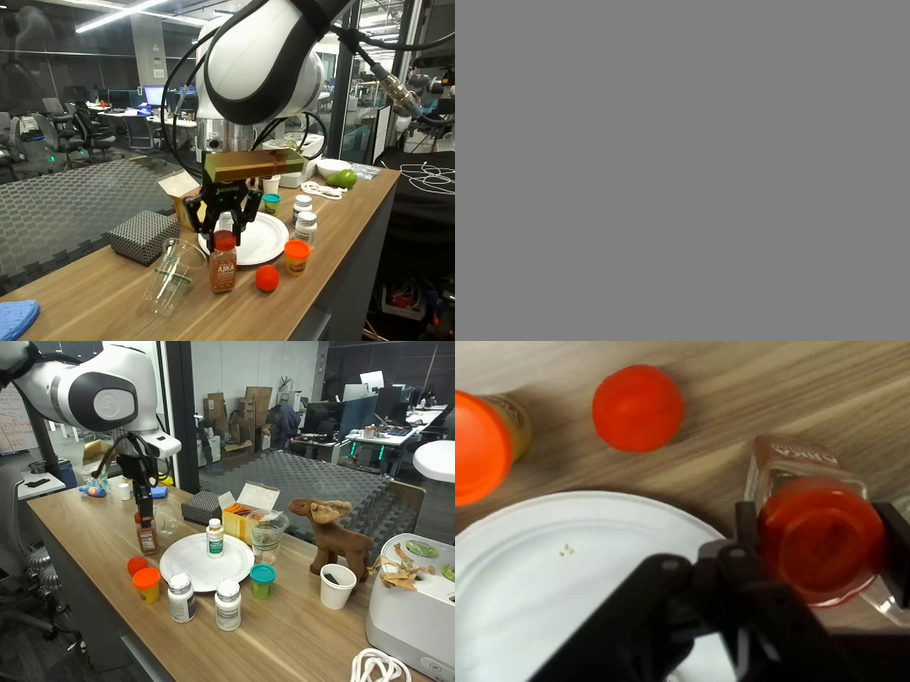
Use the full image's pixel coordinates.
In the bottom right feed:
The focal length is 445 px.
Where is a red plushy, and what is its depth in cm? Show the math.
Pixel: (637, 407)
Opposite edges: (595, 431), (679, 389)
Apparent size = √((679 - 595)² + (431 - 389)²) = 94 px
True size ≈ 4.5 cm
Depth = focal length · true size / apparent size = 445 · 4.5 / 94 = 21.3 cm
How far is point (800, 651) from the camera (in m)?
0.08
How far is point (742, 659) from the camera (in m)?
0.10
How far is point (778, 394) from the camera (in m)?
0.25
